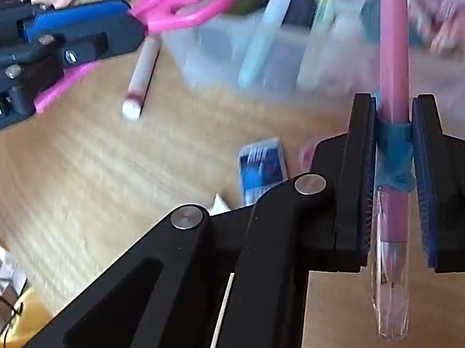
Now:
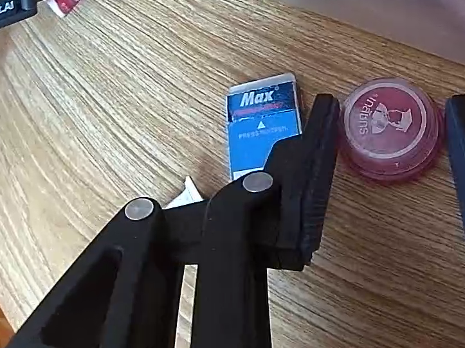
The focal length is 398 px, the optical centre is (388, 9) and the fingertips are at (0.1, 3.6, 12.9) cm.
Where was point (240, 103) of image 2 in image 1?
[247, 159]
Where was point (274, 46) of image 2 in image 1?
[265, 127]
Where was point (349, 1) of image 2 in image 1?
[308, 98]
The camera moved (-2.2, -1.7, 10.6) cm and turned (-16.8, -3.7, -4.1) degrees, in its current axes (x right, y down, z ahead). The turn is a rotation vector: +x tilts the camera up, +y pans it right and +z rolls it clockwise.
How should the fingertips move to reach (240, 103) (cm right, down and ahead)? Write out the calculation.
Match in image 1: (247, 159)
Lens distortion: too large to triangulate
Estimated depth ~ 13.2 cm
Right of the camera ~ -5.3 cm
Down from the camera ~ 3.4 cm
From the fingertips = (right, down, depth) - fingertips = (-5.3, 3.4, 13.2) - (0.1, 3.6, 12.9) = (-5.4, -0.2, 0.3) cm
Between the fingers? no
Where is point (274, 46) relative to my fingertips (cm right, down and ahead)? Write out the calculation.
Match in image 1: (265, 127)
Lens distortion: too large to triangulate
Estimated depth ~ 15.5 cm
Right of the camera ~ -4.6 cm
Down from the camera ~ 1.5 cm
From the fingertips = (right, down, depth) - fingertips = (-4.6, 1.5, 15.5) - (0.1, 3.6, 12.9) = (-4.7, -2.1, 2.6) cm
Between the fingers? no
